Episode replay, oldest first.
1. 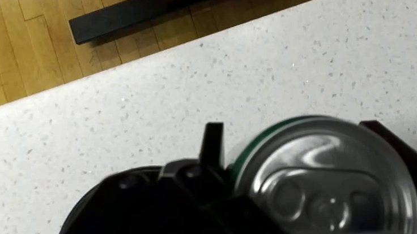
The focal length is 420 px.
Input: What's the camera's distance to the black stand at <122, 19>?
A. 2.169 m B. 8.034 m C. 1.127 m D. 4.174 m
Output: C.
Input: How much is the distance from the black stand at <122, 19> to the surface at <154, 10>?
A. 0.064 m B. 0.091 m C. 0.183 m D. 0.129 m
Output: B.
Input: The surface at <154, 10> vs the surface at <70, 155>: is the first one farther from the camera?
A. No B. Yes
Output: B.
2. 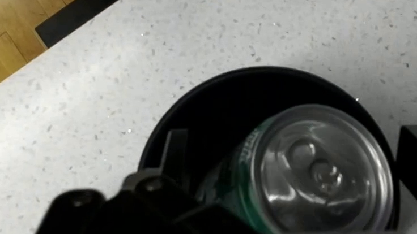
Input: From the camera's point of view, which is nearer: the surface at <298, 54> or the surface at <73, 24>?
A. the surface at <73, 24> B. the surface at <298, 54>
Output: B.
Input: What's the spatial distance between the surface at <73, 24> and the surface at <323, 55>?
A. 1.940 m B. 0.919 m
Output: B.
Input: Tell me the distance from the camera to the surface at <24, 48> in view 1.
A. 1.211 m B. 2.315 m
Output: A.
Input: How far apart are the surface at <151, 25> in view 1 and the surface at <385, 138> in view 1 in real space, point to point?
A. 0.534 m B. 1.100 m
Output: B.
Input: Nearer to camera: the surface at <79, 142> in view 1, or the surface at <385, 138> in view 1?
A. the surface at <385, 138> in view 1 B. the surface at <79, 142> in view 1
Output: A.
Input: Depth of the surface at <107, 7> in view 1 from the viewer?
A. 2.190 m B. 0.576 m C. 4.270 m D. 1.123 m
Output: D.
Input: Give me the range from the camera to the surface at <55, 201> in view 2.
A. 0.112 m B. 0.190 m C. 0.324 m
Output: A.
